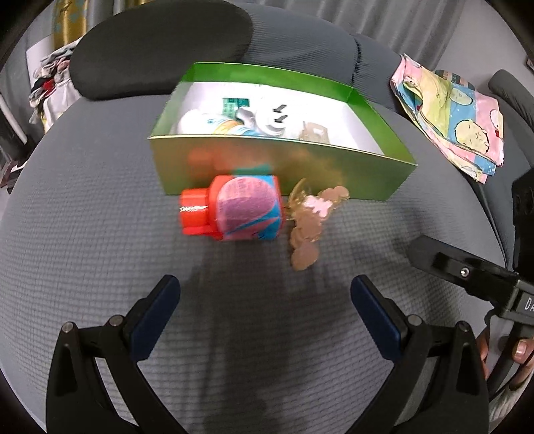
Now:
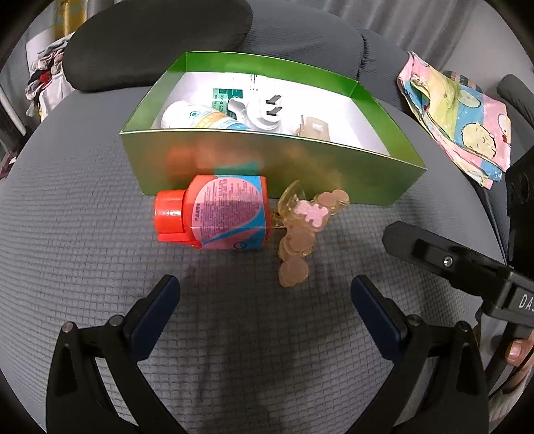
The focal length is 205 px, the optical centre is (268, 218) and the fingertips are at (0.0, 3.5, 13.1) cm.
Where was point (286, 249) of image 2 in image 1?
[298, 237]
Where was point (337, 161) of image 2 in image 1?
[337, 161]
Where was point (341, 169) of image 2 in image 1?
[341, 168]
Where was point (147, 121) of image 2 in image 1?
[168, 127]
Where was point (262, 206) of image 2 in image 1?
[276, 200]
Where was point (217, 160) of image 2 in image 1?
[233, 162]
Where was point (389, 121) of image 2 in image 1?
[382, 123]
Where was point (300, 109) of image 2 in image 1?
[302, 115]
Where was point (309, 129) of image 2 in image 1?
[311, 134]
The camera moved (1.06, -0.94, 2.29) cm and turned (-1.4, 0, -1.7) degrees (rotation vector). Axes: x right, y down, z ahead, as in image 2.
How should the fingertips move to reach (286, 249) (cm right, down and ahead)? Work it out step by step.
Match in image 1: (298, 237)
Lens distortion: small
Without the rotation = (298, 237) rotated by (1.4, 0, 1.7) degrees = (297, 233)
Disparity in y = 233 - 249 = -16 px
Pixels from centre = 233 - 218 = 15 px
Depth = (focal length * move down - pixels from centre * move ahead) / disparity = (205 * (-0.94) - 15 * 2.29) / (-16) = (-192.7 - 34.35) / (-16) = -227.05 / (-16) = 14.2 cm
Right of the camera = (x - centre x) * depth / focal length = (286 - 268) * 14.2 / 205 = 1.2 cm
Down from the camera = (y - centre y) * depth / focal length = (249 - 218) * 14.2 / 205 = 2.1 cm
From the fingertips = (right, down, depth) - fingertips = (1.2, 2.1, 14.2) - (0.0, 3.5, 13.1) = (1.2, -1.4, 1.1) cm
Between the fingers? maybe
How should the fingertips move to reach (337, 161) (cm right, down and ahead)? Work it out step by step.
Match in image 1: (337, 161)
Lens distortion: small
Without the rotation = (337, 161) rotated by (1.4, 0, 1.7) degrees = (339, 158)
Disparity in y = 158 - 161 = -3 px, too small to triangulate
Depth ~ 14.7 cm
Right of the camera ~ 5.4 cm
Down from the camera ~ -4.4 cm
From the fingertips = (right, down, depth) - fingertips = (5.4, -4.4, 14.7) - (0.0, 3.5, 13.1) = (5.4, -7.9, 1.6) cm
Between the fingers? no
